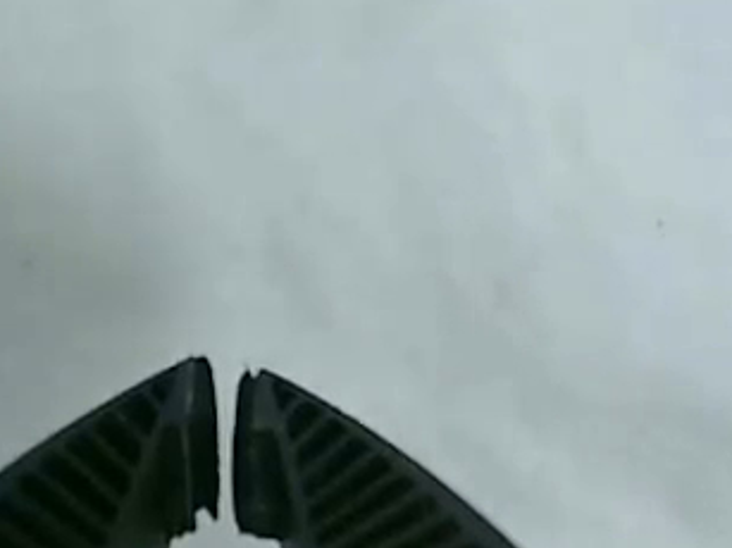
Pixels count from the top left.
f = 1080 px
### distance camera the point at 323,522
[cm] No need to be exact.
11 centimetres, roughly.

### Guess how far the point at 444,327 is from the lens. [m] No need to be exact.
0.17 metres from the camera.

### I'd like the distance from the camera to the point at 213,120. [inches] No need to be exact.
Around 6 inches.

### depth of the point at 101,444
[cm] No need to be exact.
Around 11 centimetres.

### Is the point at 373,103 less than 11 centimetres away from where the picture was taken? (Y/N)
N

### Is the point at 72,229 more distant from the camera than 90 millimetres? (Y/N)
Y

